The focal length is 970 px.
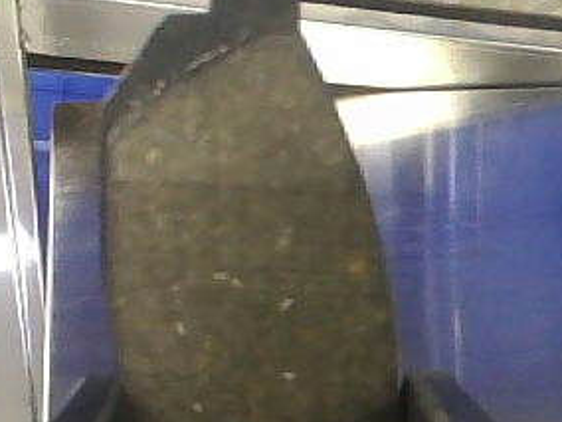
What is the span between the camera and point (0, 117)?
56.5 centimetres

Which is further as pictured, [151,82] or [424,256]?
[424,256]

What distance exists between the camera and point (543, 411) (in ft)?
1.319

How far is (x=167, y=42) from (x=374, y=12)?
51.7 cm

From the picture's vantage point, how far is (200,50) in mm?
112

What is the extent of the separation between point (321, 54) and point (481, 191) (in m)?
0.137

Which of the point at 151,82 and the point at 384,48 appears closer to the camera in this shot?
the point at 151,82

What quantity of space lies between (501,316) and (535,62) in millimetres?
240

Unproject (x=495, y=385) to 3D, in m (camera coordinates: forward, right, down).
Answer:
(0.412, 0.090, 0.073)

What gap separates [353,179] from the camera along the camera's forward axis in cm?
11.2

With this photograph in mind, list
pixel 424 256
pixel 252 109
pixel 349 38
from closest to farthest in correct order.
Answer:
1. pixel 252 109
2. pixel 424 256
3. pixel 349 38

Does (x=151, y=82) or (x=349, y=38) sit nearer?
(x=151, y=82)

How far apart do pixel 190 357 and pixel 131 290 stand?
0.41 inches

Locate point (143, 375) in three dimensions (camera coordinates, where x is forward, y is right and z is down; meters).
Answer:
(0.113, -0.016, 0.019)

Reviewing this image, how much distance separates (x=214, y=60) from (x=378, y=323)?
36 mm

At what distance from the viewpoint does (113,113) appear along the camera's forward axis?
0.111m

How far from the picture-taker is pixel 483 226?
1.669 ft

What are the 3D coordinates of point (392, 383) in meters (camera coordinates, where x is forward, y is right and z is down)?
(0.114, 0.013, 0.020)

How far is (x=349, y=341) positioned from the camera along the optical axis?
0.113 metres

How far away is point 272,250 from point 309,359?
0.013 m

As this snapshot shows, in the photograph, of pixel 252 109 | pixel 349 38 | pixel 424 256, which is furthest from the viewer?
pixel 349 38

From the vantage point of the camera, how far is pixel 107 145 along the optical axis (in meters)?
0.111

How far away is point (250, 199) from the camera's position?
0.366 ft
